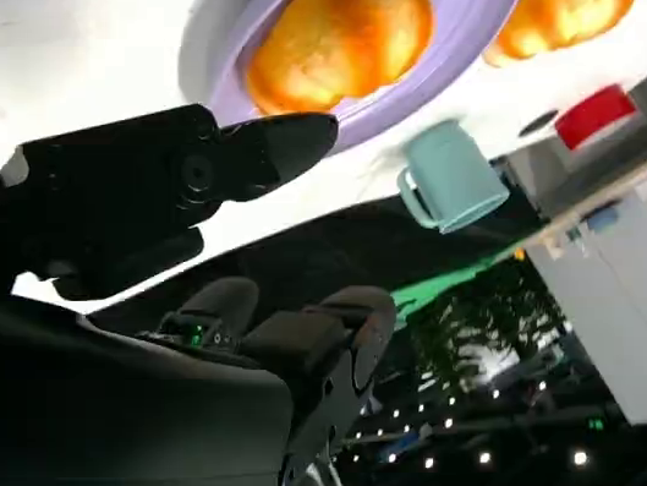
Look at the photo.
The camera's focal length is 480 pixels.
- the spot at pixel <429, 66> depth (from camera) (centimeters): 34.1
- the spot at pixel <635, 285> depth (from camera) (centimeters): 213.7
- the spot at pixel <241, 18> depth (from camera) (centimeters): 21.4
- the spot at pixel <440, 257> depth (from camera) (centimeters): 101.1
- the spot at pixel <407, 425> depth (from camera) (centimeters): 503.6
